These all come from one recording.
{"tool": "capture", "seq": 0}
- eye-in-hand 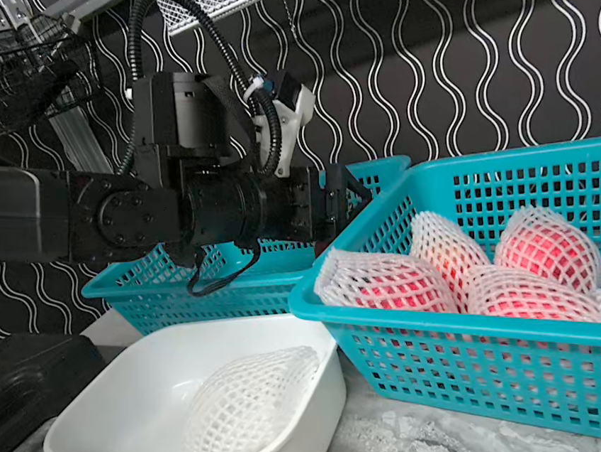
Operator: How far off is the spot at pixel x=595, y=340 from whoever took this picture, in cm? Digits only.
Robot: 21.2
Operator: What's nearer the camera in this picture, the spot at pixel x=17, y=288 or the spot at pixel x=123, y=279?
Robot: spot at pixel x=123, y=279
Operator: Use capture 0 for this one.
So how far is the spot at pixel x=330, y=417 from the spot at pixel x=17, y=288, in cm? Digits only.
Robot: 61.5
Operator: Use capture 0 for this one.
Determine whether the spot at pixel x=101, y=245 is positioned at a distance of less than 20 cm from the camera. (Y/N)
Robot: N
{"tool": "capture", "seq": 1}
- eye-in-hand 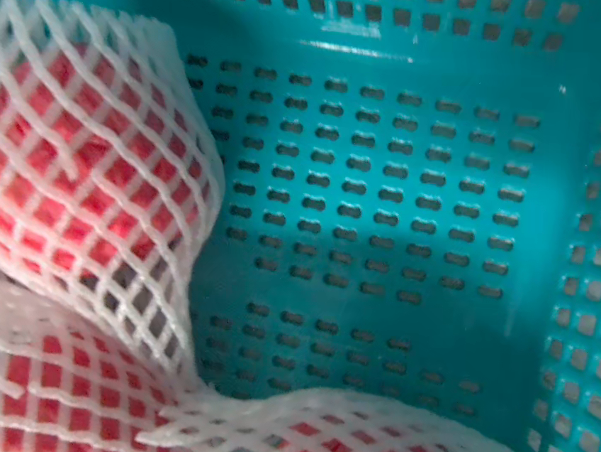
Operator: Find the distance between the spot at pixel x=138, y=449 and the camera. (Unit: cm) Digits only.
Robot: 13.8
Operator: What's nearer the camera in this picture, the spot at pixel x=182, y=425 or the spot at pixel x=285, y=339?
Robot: spot at pixel x=182, y=425
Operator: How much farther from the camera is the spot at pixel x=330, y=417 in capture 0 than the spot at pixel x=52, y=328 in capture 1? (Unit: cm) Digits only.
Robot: 20.5
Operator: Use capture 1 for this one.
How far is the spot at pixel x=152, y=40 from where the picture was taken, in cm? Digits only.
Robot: 15.7
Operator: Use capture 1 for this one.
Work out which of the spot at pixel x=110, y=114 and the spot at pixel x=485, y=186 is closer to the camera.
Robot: spot at pixel x=110, y=114
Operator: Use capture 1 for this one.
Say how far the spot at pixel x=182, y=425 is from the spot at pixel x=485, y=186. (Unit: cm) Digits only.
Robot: 13.4
